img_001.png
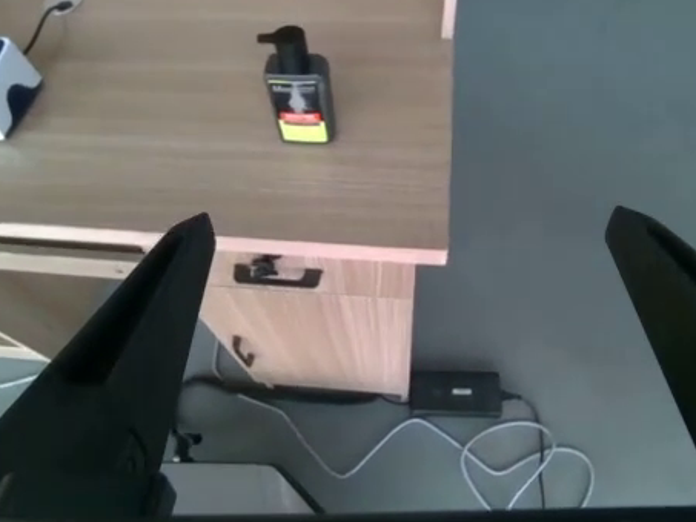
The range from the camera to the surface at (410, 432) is 111.1 cm.
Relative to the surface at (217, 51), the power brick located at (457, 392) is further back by 42.4 cm.
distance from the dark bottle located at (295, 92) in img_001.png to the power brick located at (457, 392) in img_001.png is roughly 80.9 cm
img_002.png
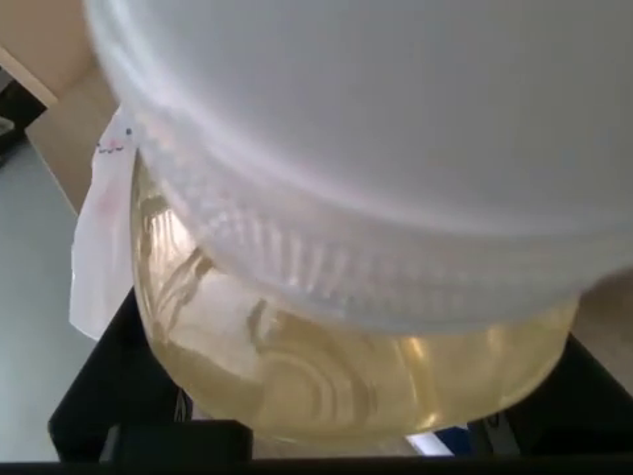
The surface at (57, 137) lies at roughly 54.4 cm from the camera.
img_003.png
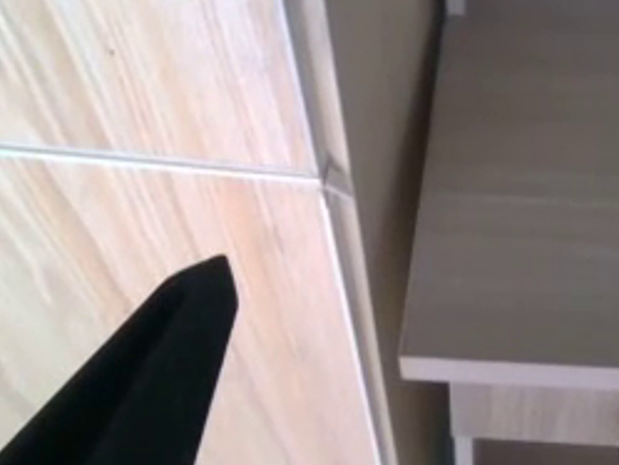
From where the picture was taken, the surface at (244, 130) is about 43.4 cm away.
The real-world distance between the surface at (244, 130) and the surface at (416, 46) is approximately 23.6 cm.
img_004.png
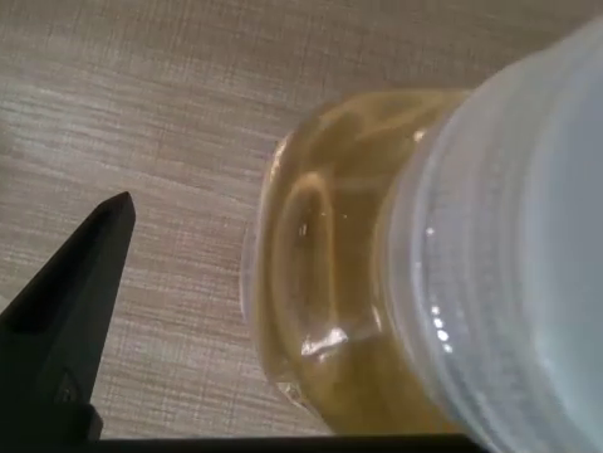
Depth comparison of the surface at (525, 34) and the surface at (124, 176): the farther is the surface at (525, 34).
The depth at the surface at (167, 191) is 19.3 cm.
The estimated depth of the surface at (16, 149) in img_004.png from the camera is 18.3 cm.
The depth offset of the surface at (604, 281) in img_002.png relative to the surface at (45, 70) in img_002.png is -24.2 cm.
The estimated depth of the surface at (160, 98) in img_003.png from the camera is 43.1 cm.
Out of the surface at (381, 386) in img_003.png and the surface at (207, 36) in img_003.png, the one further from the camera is the surface at (381, 386) in img_003.png.
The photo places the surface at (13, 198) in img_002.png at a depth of 161.8 cm.
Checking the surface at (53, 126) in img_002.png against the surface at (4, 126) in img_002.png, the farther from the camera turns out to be the surface at (4, 126) in img_002.png.
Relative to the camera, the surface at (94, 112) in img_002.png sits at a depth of 54.7 cm.
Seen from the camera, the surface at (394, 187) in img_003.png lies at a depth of 58.8 cm.
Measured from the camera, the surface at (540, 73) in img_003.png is 64.2 cm away.
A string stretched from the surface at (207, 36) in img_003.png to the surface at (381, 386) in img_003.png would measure 32.3 cm.
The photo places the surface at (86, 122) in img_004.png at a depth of 19.0 cm.
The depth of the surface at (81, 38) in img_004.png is 19.4 cm.
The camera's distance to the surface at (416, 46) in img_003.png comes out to 62.4 cm.
